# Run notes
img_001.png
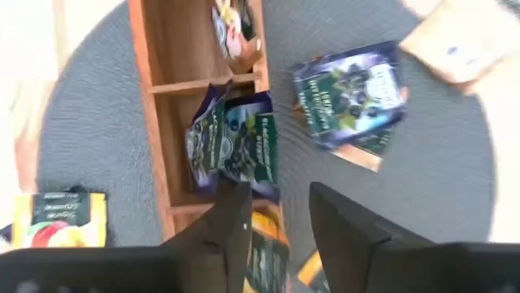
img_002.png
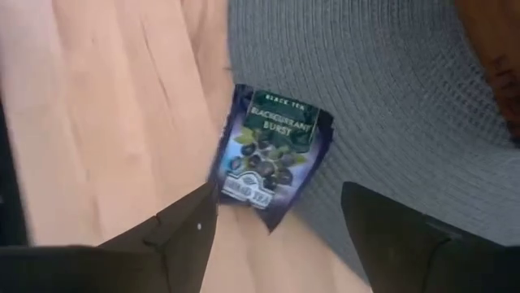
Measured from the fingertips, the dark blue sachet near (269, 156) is 4.0 centimeters away.
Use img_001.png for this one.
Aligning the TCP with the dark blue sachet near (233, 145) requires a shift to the left.
